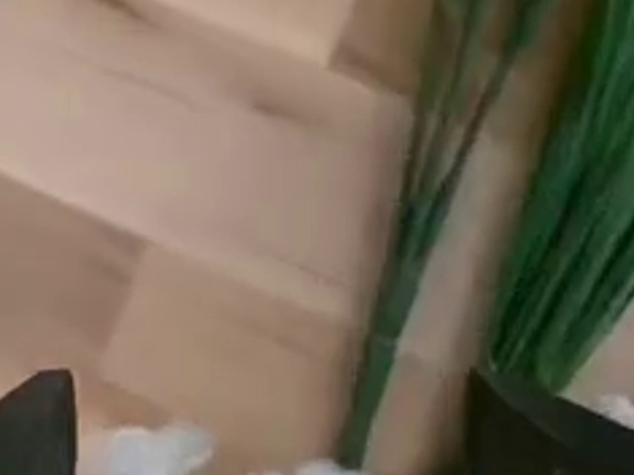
Tell me how far into the scene the spot at pixel (198,282) sits, measured from the camera. Measure in inches. 6.8
Find the distance between the spot at pixel (343,389) and the spot at pixel (384,201). Measure in inches. 1.5
Is it more than 10 in from the camera to the spot at pixel (206,55)? True or false? false
I want to know how far the spot at pixel (198,282) is from the spot at pixel (322,327). Measure in inches. 1.0
i need the depth for the spot at pixel (343,389)
Measure in inches. 6.9
Need depth of the spot at pixel (384,201) from the camera. Measure in inches. 6.8
If I drew a straight line from the spot at pixel (621,25) to the spot at pixel (298,141), how long would it be? Measure in inches. 2.3
